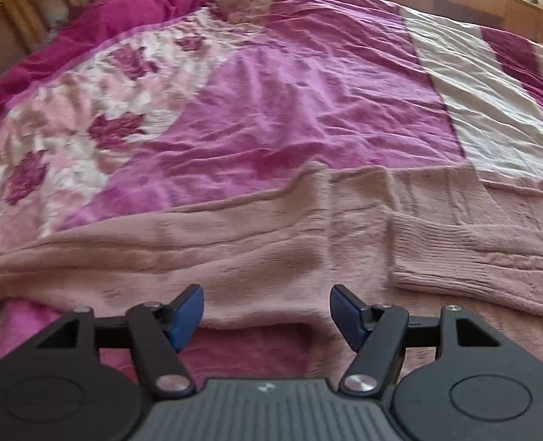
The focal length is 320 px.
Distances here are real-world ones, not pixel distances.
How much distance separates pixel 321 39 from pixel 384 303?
695 millimetres

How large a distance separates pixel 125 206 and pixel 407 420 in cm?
31.1

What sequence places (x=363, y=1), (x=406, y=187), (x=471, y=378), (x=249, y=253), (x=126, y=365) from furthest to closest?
1. (x=363, y=1)
2. (x=406, y=187)
3. (x=249, y=253)
4. (x=126, y=365)
5. (x=471, y=378)

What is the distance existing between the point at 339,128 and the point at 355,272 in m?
0.228

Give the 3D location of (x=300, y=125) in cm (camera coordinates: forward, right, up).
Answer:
(37.6, 3.5, 11.5)

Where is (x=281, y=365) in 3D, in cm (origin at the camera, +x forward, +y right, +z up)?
(18.6, 0.7, -9.1)

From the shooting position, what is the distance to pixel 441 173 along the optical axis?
32.1cm

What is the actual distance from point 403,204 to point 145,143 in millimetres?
321

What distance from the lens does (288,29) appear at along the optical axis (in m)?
0.757

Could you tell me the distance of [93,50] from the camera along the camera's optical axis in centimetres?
49.7

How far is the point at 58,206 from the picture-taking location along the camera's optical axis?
0.956ft

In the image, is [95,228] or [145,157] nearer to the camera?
[95,228]

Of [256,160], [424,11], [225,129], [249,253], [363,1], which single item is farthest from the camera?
[424,11]

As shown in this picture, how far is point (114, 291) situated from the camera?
0.733 ft

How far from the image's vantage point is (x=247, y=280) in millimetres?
219

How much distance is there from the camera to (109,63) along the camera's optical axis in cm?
52.1

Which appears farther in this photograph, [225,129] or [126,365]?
[225,129]

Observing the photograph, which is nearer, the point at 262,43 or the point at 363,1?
the point at 262,43

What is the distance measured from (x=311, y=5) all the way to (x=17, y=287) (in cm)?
98.0

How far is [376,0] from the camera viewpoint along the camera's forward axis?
87.3cm

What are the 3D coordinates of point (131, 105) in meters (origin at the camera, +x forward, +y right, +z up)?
(0.461, -0.225, 0.185)

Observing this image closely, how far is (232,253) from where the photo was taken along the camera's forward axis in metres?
0.250

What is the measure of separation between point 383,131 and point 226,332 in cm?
34.1
